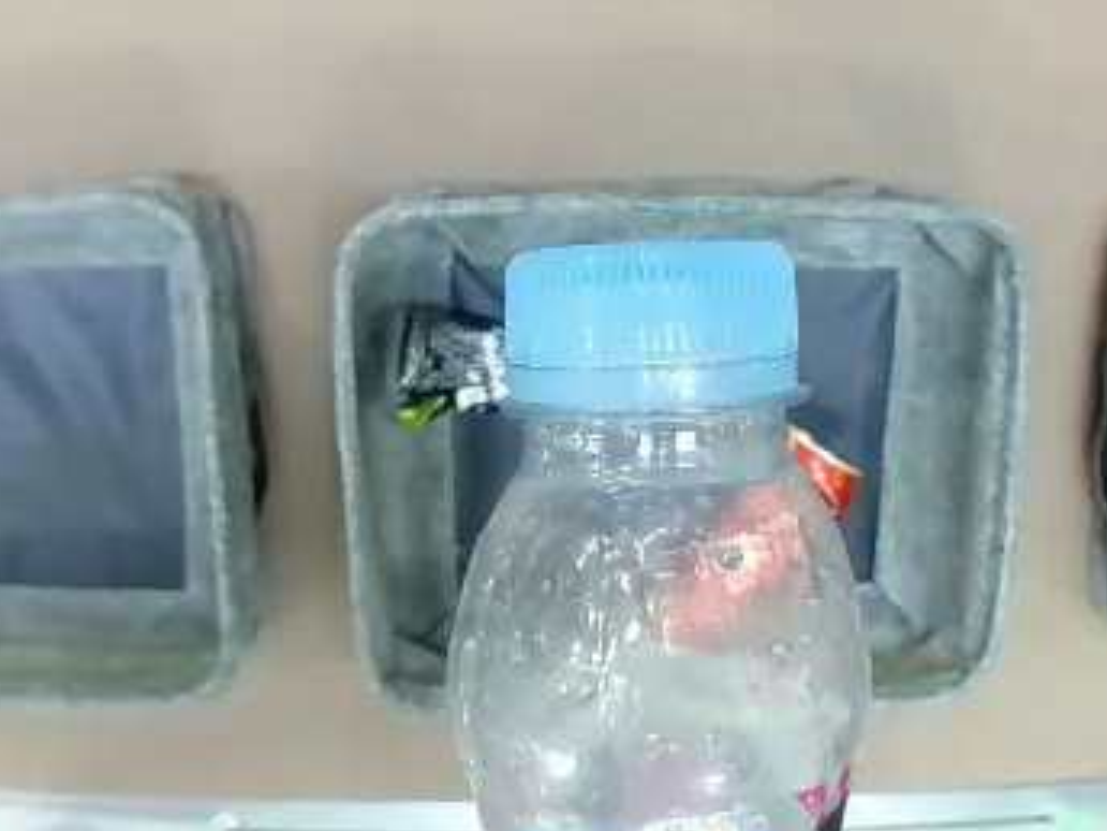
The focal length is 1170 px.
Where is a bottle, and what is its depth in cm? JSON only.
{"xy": [661, 665], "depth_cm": 9.9}
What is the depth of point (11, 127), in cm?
49.1
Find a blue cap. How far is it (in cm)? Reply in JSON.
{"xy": [651, 323], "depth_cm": 10.2}
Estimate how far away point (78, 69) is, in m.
0.49
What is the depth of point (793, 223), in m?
0.51
